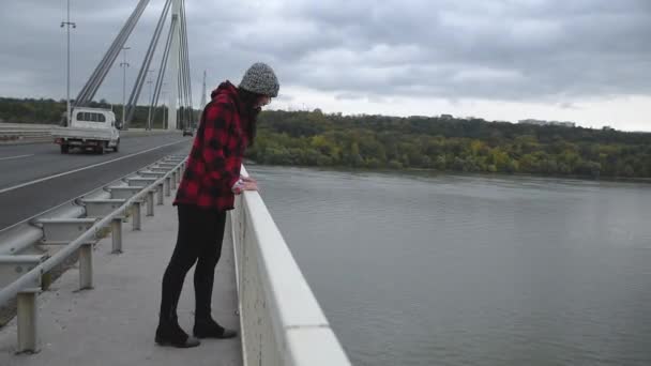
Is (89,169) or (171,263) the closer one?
(171,263)

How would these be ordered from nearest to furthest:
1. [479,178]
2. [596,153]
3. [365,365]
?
1. [365,365]
2. [479,178]
3. [596,153]

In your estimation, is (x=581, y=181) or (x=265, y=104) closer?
(x=265, y=104)

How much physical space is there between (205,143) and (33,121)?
66.0 m

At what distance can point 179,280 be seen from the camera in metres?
2.94

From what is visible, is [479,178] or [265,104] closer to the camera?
[265,104]

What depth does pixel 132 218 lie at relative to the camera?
23.2ft

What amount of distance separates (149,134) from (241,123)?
55.5m

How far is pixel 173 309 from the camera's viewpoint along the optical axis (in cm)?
293

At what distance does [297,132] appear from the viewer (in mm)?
73688

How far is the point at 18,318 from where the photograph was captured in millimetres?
2789

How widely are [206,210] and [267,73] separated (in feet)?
2.26

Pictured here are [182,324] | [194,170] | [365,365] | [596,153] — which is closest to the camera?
[194,170]

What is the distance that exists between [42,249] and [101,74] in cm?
3215

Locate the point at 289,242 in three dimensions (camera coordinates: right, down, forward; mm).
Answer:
(-1326, 2197, 22672)

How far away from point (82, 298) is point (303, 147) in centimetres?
6084

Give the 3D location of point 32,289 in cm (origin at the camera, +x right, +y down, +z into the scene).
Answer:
(-133, 48, 278)

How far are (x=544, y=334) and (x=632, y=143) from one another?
6941cm

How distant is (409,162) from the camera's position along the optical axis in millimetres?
63875

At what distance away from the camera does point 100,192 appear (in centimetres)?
745

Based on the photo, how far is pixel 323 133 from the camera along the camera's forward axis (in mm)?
71312

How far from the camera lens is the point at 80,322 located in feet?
11.0

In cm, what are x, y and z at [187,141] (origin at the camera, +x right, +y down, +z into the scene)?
(-958, -287, 4269)
